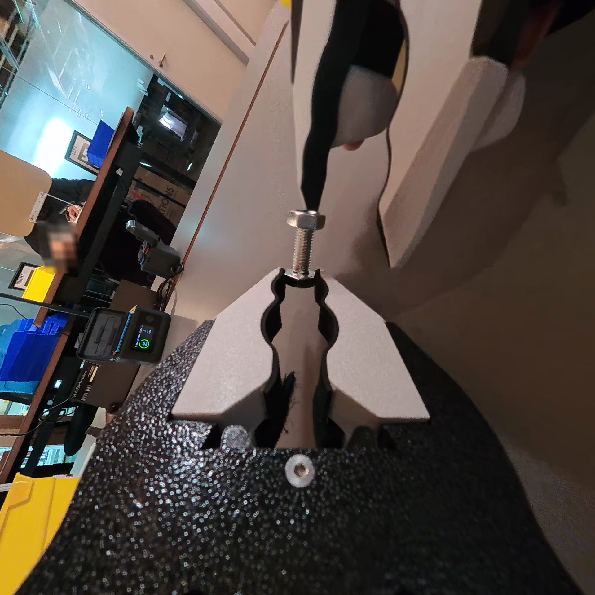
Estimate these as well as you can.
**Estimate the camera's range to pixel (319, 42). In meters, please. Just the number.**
0.103

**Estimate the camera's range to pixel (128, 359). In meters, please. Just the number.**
0.331

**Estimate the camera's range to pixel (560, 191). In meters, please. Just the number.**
0.092

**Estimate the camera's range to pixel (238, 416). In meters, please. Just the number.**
0.066

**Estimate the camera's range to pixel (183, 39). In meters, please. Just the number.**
3.126

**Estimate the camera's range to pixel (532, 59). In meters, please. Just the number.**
0.114

